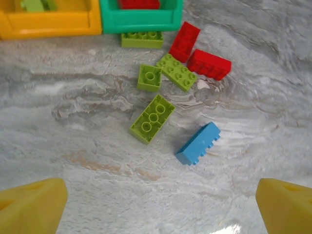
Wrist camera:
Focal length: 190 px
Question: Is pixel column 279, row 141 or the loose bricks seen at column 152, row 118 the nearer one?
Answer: The loose bricks seen at column 152, row 118 is closest.

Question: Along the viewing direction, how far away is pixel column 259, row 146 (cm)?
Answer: Maybe 30.8 centimeters.

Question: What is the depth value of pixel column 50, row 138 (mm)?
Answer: It's about 235 millimeters away.

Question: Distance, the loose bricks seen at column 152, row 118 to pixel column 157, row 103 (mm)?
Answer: Roughly 25 millimeters in a straight line.

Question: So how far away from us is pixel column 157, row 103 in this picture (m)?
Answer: 0.272 meters from the camera.

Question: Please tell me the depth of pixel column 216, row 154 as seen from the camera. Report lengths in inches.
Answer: Close to 11.2 inches.

